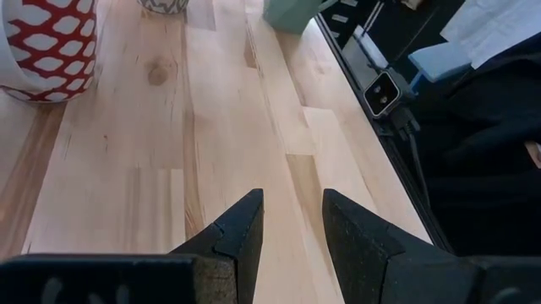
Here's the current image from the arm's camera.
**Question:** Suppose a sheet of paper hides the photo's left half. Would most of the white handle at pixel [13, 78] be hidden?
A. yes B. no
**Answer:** A

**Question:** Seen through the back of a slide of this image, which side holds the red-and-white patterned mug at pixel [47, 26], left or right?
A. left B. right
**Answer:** B

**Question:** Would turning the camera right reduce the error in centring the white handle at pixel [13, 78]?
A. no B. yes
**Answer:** A

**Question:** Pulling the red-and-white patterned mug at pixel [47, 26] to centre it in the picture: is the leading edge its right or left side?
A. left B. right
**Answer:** B

